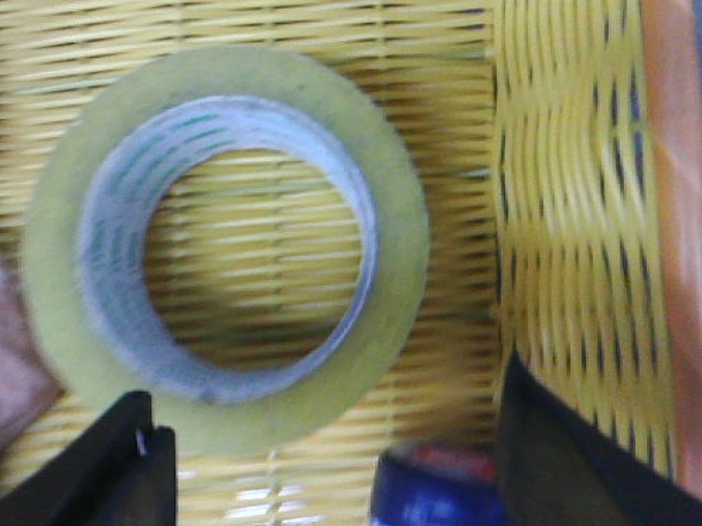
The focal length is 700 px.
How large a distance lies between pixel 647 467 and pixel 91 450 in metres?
0.070

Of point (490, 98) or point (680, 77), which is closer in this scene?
point (680, 77)

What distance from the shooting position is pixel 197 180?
0.242 m

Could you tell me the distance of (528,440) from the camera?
10.1 centimetres

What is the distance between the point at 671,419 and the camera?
0.177m

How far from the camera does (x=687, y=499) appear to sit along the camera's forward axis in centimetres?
7.9

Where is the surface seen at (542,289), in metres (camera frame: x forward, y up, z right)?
(0.218, -0.008, 0.059)

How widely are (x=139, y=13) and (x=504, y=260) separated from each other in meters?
0.153

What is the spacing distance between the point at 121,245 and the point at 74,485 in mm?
136

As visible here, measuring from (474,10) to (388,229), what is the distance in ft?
0.328

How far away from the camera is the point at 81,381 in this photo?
18.5 centimetres

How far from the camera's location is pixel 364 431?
0.233m

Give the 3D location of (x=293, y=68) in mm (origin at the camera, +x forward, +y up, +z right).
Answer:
(194, 55, -16)

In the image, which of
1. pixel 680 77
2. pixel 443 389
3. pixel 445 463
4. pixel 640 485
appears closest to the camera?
pixel 640 485

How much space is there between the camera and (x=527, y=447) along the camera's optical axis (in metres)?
0.102

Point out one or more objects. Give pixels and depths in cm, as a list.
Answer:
- tape (225, 246): 24.0 cm
- yellow basket (590, 178): 19.7 cm

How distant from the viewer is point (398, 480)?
0.642 feet

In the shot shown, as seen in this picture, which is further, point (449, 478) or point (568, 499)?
point (449, 478)
